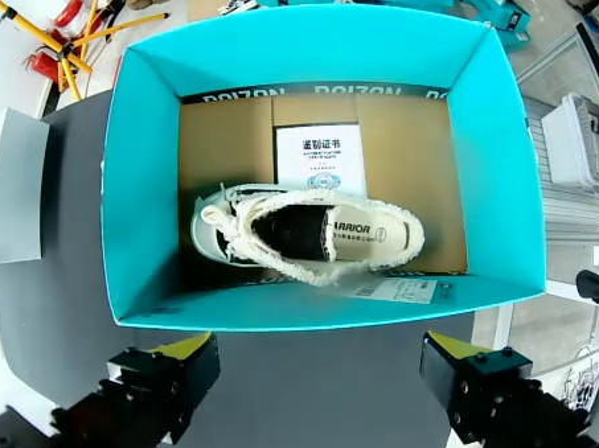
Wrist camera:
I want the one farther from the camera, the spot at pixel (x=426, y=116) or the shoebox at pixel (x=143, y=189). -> The spot at pixel (x=426, y=116).
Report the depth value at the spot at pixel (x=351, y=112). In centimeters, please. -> 34.7 centimeters.
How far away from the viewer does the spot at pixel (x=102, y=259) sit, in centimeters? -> 37.1 centimeters.
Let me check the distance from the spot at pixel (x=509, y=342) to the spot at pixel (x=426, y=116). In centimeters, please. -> 131.1 centimeters.
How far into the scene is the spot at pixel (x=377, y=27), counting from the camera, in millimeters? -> 227 millimeters.
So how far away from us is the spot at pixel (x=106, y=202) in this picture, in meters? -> 0.210 meters.
